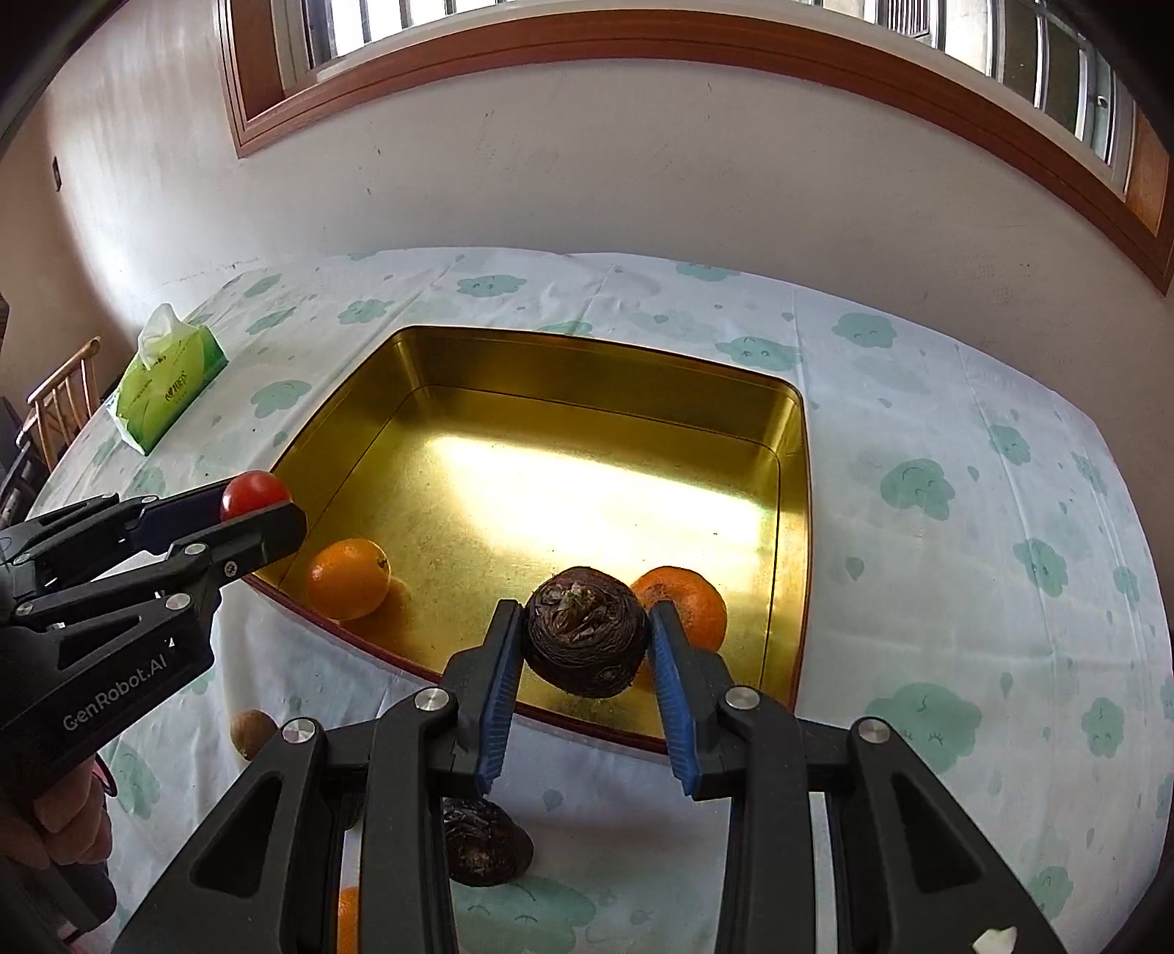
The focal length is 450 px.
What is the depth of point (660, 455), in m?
0.24
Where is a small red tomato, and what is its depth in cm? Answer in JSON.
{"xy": [250, 492], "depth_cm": 12.7}
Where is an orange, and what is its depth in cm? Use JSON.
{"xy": [348, 577], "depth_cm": 16.7}
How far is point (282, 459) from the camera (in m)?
0.18
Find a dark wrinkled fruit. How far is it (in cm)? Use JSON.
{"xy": [585, 641], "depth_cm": 10.6}
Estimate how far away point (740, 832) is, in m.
0.05
